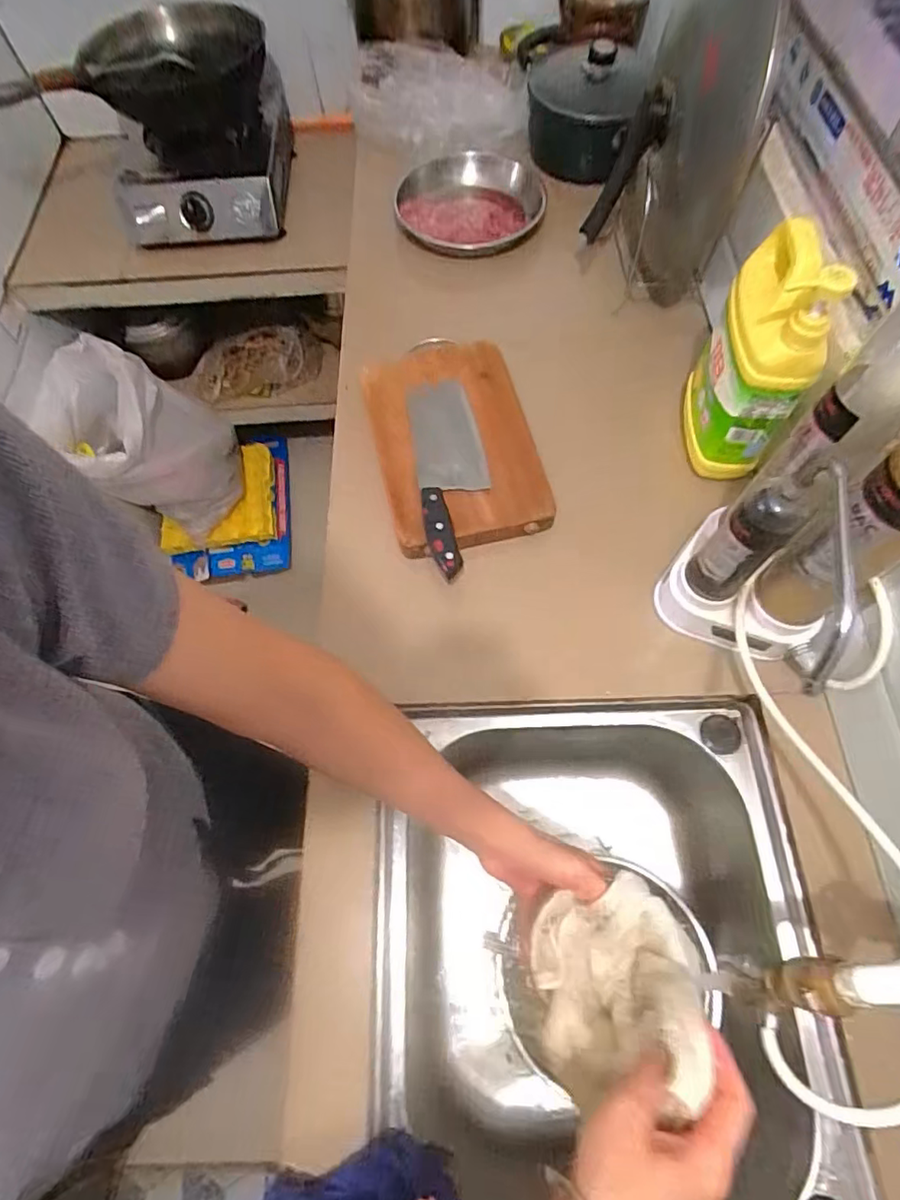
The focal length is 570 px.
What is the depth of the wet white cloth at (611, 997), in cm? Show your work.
Edge pixels: (630, 872), (665, 1123)
Real size ≈ 18.5 cm
Size in the image = √((665 - 630)² + (1123 - 872)²) = 253 px
Depth = focal length × real size / size in the image = 570 × 18.5 / 253 = 41.7 cm
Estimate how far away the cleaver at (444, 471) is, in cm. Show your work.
Edge pixels: (426, 383), (453, 581)
Real size ≈ 22.1 cm
Size in the image = √((453 - 426)² + (581 - 383)²) = 200 px
Depth = focal length × real size / size in the image = 570 × 22.1 / 200 = 63.0 cm
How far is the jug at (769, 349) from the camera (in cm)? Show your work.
Edge pixels: (814, 223), (698, 477)
Real size ≈ 27.5 cm
Size in the image = √((814 - 698)² + (477 - 223)²) = 279 px
Depth = focal length × real size / size in the image = 570 × 27.5 / 279 = 56.2 cm
